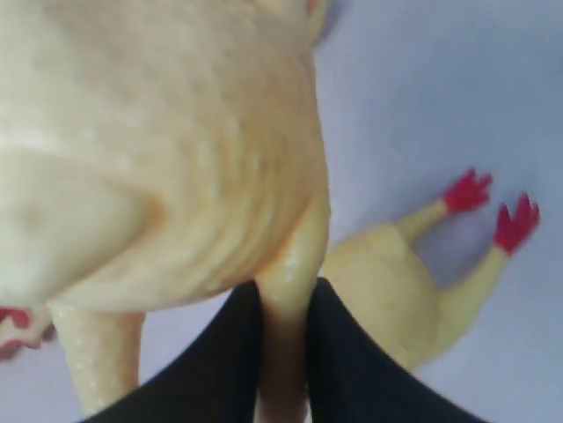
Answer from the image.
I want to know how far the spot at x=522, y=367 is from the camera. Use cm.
31.1 centimeters

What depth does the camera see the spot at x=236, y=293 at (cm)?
10.3 centimeters

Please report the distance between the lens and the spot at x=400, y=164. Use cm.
36.7 centimeters

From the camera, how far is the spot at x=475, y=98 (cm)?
39.0 centimeters

